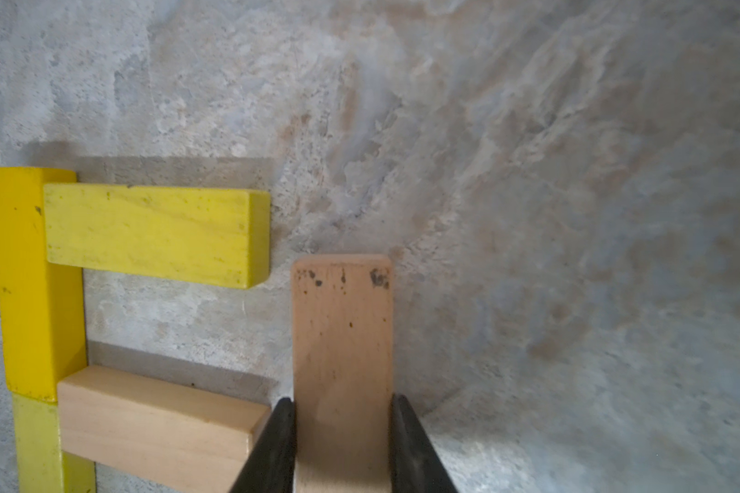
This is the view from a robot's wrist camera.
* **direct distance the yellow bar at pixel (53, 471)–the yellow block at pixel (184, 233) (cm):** 13
